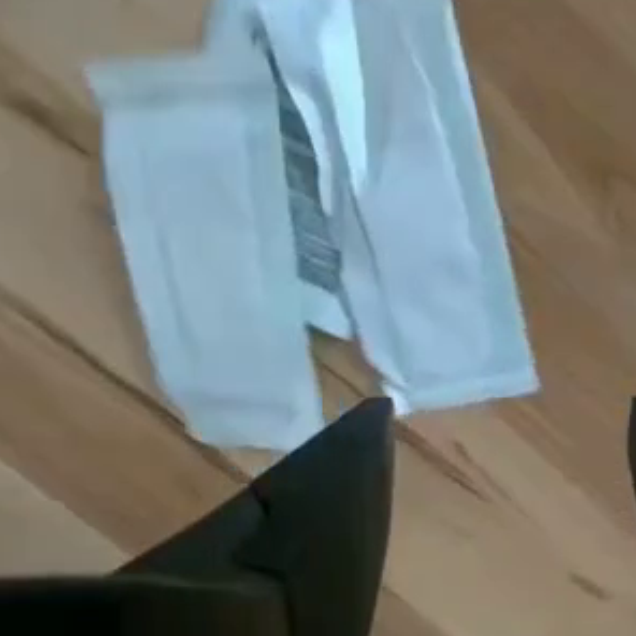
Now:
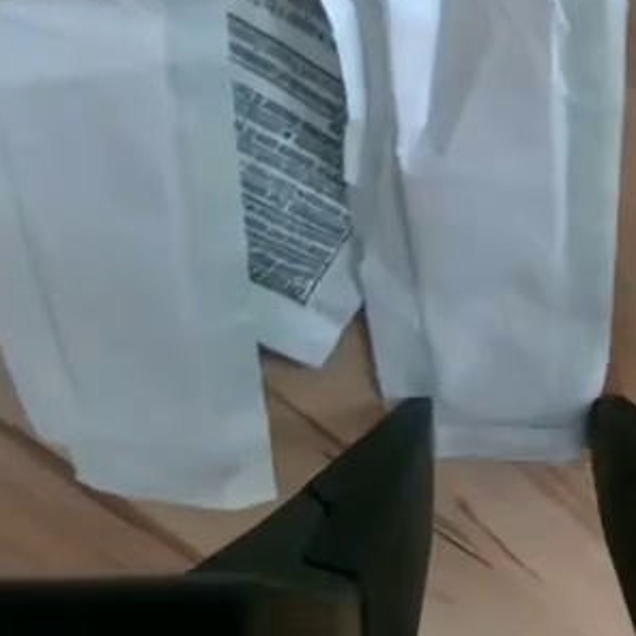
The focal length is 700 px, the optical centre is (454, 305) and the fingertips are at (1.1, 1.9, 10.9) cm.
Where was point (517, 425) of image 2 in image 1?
[474, 375]
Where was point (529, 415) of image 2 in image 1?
[479, 366]
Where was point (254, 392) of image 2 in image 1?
[304, 357]
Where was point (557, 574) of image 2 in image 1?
[537, 508]
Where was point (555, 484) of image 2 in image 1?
[525, 425]
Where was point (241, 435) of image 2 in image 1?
[298, 388]
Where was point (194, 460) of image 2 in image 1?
[268, 409]
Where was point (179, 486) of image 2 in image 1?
[257, 431]
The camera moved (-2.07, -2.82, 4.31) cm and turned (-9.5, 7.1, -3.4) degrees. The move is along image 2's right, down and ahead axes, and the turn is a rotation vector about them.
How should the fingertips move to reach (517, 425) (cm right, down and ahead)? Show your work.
In image 1: (474, 375)
Lens distortion: small
With the camera's turn undone = (474, 375) rotated by (9.5, -7.1, 3.4) degrees = (386, 257)
Parallax in y = 257 - 425 = -168 px
Pixels from centre = 257 - 305 = -48 px
Depth = (focal length * move down - pixels from centre * move ahead) / parallax = (700 * (-2.82) - (-48) * 4.31) / (-168) = (-1974 - (-206.88)) / (-168) = -1767.12 / (-168) = 10.5 cm
Right of the camera = (x - centre x) * depth / focal length = (517 - 454) * 10.5 / 700 = 0.9 cm
Down from the camera = (y - centre y) * depth / focal length = (425 - 305) * 10.5 / 700 = 1.8 cm
From the fingertips = (right, down, depth) - fingertips = (0.9, 1.8, 10.5) - (1.1, 1.9, 10.9) = (-0.2, -0.1, -0.4) cm
Would closing now pinch that exact spot? yes
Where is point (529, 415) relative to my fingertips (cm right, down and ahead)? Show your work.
In image 1: (479, 366)
Lens distortion: small
With the camera's turn undone = (479, 366) rotated by (9.5, -7.1, 3.4) degrees = (392, 248)
Parallax in y = 248 - 415 = -167 px
Pixels from centre = 248 - 305 = -57 px
Depth = (focal length * move down - pixels from centre * move ahead) / parallax = (700 * (-2.82) - (-57) * 4.31) / (-167) = (-1974 - (-245.67)) / (-167) = -1728.33 / (-167) = 10.3 cm
Right of the camera = (x - centre x) * depth / focal length = (529 - 454) * 10.3 / 700 = 1.1 cm
Down from the camera = (y - centre y) * depth / focal length = (415 - 305) * 10.3 / 700 = 1.6 cm
From the fingertips = (right, down, depth) - fingertips = (1.1, 1.6, 10.3) - (1.1, 1.9, 10.9) = (0.0, -0.3, -0.6) cm
Would closing now pinch that exact spot? yes
